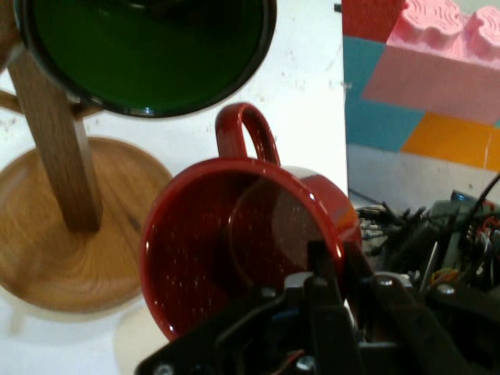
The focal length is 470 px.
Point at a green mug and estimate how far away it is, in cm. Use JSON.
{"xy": [136, 58], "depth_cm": 20.2}
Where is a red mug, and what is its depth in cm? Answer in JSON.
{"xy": [230, 226], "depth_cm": 24.9}
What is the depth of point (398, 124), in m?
1.12
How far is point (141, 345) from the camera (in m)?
0.33
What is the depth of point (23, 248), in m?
0.34
